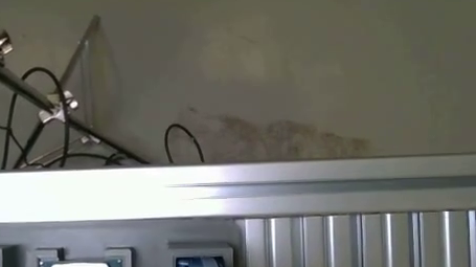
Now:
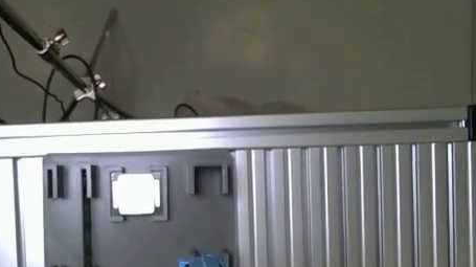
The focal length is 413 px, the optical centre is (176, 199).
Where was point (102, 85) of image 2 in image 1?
[73, 104]
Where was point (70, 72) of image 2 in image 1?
[28, 90]
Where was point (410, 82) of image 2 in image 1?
[433, 99]
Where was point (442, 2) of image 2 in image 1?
[467, 10]
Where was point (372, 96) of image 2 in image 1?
[391, 116]
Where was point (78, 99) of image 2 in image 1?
[45, 122]
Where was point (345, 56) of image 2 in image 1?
[359, 70]
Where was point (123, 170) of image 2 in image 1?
[61, 254]
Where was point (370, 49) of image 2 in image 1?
[388, 63]
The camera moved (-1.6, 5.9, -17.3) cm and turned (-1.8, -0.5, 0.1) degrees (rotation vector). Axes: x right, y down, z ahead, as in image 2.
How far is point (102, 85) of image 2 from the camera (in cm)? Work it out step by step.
In image 1: (73, 104)
Lens distortion: small
Without the rotation = (73, 104) rotated by (1.8, 0.5, -0.1) degrees = (76, 91)
Disparity in x = 76 - 102 = -26 px
Pixels from centre = 76 - 176 = -100 px
Depth = (focal length * move right - pixels from centre * move ahead) / disparity = (413 * (-1.6) - (-100) * (-17.3)) / (-26) = (-660.8 - 1730) / (-26) = -2390.8 / (-26) = 92.0 cm
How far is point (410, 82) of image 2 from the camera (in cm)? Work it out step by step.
In image 1: (433, 99)
Lens distortion: small
Without the rotation = (433, 99) rotated by (1.8, 0.5, -0.1) degrees = (440, 84)
Disparity in x = 440 - 410 = 30 px
Pixels from centre = 440 - 176 = 264 px
Depth = (focal length * move right - pixels from centre * move ahead) / disparity = (413 * (-1.6) - 264 * (-17.3)) / 30 = (-660.8 - (-4567.2)) / 30 = 3906.4 / 30 = 130.2 cm
